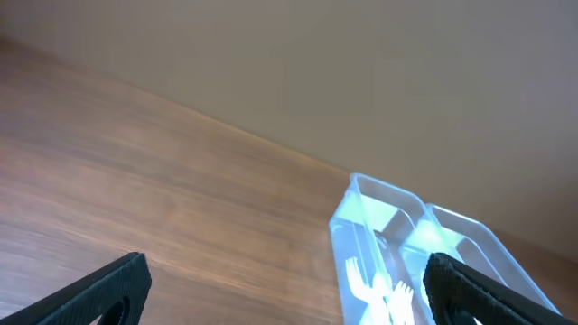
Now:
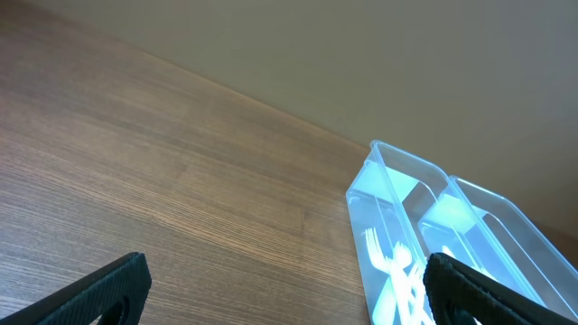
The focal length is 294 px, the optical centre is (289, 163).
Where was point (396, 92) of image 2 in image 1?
[377, 121]
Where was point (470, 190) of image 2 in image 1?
[447, 216]
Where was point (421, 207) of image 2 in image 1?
[402, 233]
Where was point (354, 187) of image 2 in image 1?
[337, 216]
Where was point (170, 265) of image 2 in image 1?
[160, 305]
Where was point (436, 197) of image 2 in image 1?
[414, 223]
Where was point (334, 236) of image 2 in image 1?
[317, 266]
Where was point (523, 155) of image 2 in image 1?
[500, 177]
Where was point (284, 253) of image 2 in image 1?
[269, 286]
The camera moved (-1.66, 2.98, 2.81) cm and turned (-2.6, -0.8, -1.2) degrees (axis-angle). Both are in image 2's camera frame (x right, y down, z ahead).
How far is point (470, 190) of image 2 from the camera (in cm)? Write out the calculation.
Match in image 1: (447, 216)
Lens distortion: small
Without the rotation = (447, 216) rotated by (2.6, 0.8, 1.2) degrees = (450, 206)
Disparity in x = 450 − 470 = -20 px
Pixels from centre = 450 − 289 = 161 px
Depth = (focal length × move right − pixels from centre × move ahead) ÷ disparity = (294 × (-1.66) − 161 × 2.81) ÷ (-20) = (-488.04 − 452.41) ÷ (-20) = -940.45 ÷ (-20) = 47.0 cm
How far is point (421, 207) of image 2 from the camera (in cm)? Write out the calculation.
Match in image 1: (402, 233)
Lens distortion: small
Without the rotation = (402, 233) rotated by (2.6, 0.8, 1.2) degrees = (404, 222)
Disparity in x = 404 − 421 = -17 px
Pixels from centre = 404 − 289 = 115 px
Depth = (focal length × move right − pixels from centre × move ahead) ÷ disparity = (294 × (-1.66) − 115 × 2.81) ÷ (-17) = (-488.04 − 323.15) ÷ (-17) = -811.19 ÷ (-17) = 47.7 cm
